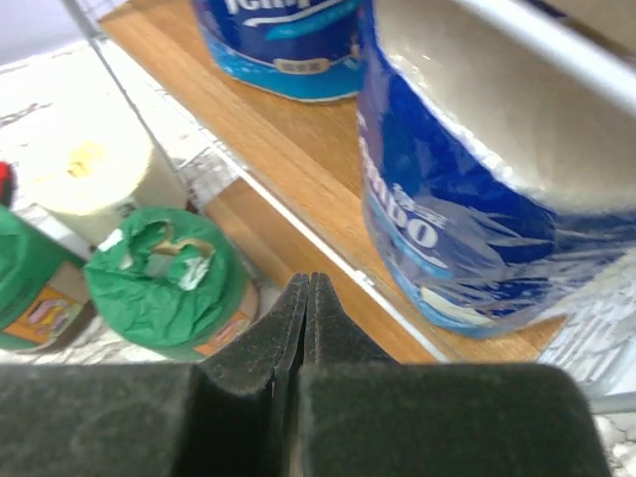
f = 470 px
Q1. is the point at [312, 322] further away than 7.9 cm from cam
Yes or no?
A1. yes

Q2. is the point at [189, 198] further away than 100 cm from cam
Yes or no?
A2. no

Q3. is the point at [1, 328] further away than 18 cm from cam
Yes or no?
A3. yes

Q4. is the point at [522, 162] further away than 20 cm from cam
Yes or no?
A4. no

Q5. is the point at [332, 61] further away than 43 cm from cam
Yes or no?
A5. no

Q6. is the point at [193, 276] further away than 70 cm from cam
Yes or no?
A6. no

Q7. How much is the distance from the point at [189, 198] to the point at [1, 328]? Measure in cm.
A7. approx. 19.0 cm

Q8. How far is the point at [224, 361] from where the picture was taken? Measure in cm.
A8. approx. 8.1 cm

